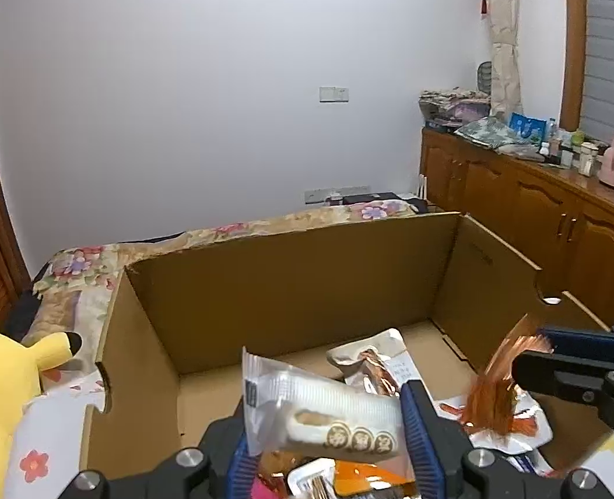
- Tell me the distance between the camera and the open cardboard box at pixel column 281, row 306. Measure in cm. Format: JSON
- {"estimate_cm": 31.1}
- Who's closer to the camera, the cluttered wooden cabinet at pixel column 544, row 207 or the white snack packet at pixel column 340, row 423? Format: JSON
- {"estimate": "white snack packet"}
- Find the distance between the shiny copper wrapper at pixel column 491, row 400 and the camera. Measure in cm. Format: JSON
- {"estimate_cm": 15.4}
